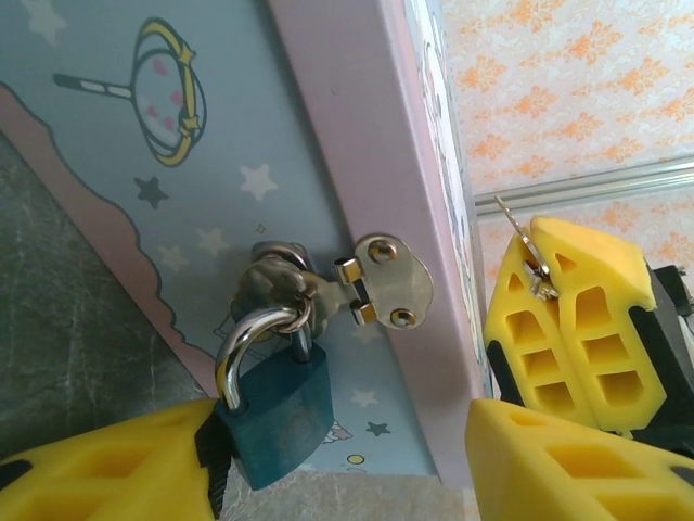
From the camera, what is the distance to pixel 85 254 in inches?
3.56

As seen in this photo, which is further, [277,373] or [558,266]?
[558,266]

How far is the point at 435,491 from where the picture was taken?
0.391 m

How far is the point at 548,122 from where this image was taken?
603 millimetres

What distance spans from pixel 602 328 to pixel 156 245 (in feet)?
0.388

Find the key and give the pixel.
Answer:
[514, 223]

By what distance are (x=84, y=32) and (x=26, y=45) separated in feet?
0.036

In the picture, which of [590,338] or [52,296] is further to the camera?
[590,338]

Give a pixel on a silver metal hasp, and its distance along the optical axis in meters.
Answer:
(381, 284), 0.077 meters

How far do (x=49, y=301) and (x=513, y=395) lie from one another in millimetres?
132

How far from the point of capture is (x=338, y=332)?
0.090 metres

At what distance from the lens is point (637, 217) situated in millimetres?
675

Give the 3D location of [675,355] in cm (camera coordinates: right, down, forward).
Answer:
(8.7, 2.5, 11.0)

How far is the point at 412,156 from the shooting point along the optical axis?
63mm

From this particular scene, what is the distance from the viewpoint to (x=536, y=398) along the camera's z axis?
0.135m

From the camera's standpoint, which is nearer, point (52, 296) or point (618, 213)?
point (52, 296)

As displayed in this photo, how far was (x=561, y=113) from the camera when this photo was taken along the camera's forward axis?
0.587 meters

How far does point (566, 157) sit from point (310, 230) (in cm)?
71.2

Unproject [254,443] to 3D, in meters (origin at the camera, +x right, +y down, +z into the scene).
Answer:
(-0.016, 0.034, 0.079)
